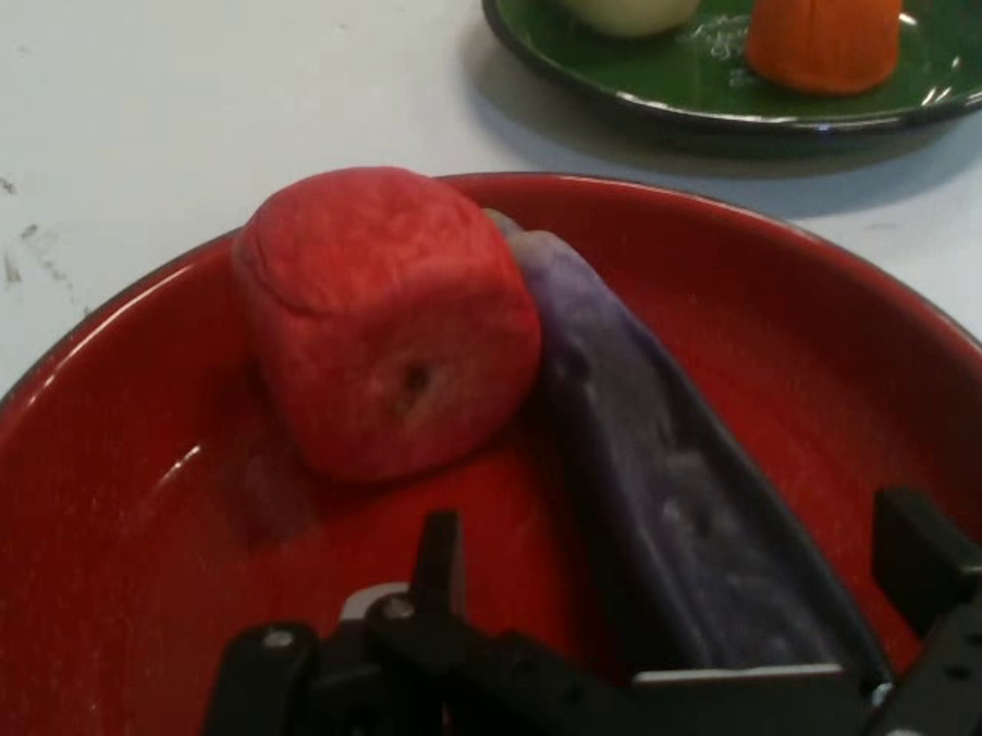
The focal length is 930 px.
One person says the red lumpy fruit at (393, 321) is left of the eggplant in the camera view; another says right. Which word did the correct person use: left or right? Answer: left
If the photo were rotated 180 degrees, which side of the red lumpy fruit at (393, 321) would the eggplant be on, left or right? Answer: left
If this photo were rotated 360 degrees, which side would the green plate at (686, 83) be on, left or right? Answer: right
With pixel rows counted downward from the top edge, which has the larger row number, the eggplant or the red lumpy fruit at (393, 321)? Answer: the eggplant
